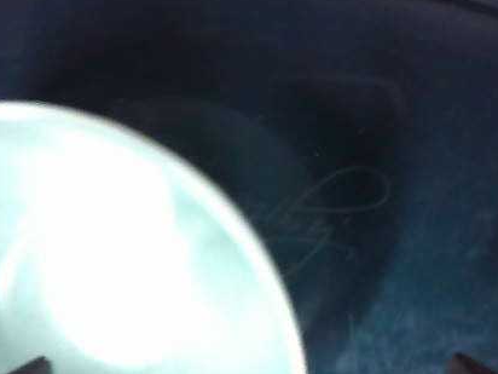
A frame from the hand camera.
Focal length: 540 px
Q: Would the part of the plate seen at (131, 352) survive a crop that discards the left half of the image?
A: no
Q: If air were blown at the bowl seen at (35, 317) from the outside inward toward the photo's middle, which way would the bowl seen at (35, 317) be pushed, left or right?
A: right
